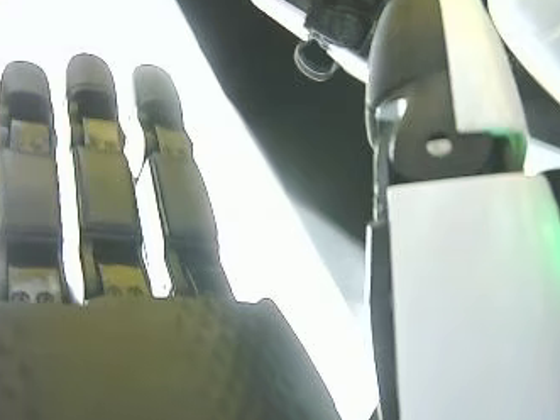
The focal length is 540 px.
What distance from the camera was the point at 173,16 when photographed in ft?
1.291

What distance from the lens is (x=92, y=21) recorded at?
355 mm

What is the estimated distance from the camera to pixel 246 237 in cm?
47.6

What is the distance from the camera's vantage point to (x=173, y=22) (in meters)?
0.394

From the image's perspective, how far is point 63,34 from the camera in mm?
344

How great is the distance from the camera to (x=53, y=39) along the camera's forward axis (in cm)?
34.0

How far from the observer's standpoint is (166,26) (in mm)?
391
